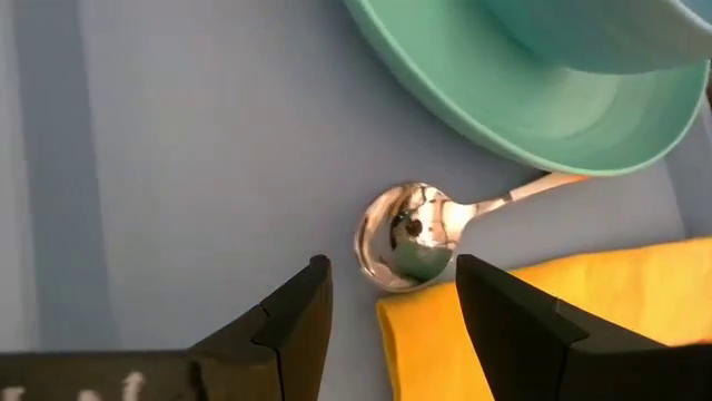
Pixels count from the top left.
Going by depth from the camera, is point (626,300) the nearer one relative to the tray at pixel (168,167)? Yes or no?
No
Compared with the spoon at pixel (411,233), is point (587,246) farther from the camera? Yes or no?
Yes
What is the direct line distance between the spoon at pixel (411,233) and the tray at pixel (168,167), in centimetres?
Approximately 9.4 centimetres
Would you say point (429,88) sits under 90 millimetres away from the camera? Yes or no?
No
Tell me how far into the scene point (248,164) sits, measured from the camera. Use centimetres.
Approximately 13.8 centimetres
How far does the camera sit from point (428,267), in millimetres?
Approximately 145 millimetres
